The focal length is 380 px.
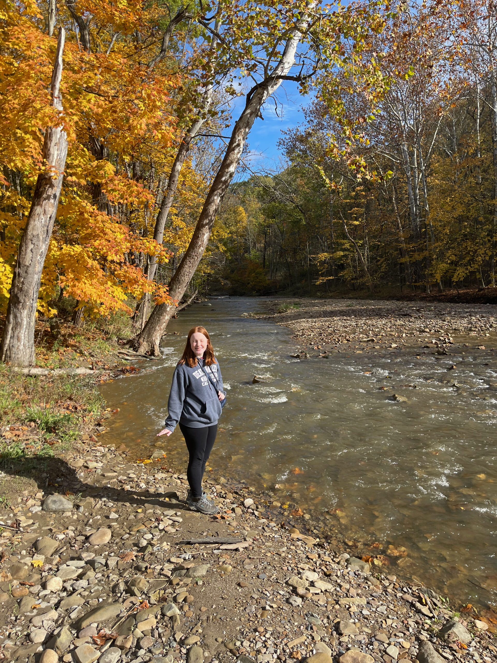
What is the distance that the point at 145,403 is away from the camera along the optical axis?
799cm

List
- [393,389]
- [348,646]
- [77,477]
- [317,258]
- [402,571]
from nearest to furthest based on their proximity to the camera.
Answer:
1. [348,646]
2. [402,571]
3. [77,477]
4. [393,389]
5. [317,258]

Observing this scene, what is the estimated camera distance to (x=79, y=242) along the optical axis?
10.4 meters

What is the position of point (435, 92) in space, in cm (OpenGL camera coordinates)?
(1061, 1358, -2164)

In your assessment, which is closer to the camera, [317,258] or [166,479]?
[166,479]

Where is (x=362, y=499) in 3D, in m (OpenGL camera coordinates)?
(1.32, -1.95, -4.43)

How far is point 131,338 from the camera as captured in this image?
13.5 m

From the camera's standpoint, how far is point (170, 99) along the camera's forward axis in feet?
32.8

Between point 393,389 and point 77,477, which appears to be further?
point 393,389

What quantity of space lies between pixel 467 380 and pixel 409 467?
4.22 meters

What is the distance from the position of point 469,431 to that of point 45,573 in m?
5.89

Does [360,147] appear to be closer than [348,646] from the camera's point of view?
No

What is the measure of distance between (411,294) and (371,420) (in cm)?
2351

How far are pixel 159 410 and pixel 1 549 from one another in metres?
4.24

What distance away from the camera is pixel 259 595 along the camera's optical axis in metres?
2.84

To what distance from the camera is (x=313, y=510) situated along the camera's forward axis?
4285 mm

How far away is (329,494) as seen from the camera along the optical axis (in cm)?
457

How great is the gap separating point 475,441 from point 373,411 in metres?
1.77

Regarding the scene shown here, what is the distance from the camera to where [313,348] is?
1316 cm

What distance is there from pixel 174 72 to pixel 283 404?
1150cm

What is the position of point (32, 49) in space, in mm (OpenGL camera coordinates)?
(-4617, 6015, -8141)

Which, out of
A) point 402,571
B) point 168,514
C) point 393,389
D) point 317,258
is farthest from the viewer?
point 317,258

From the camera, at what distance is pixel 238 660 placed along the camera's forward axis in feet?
7.55
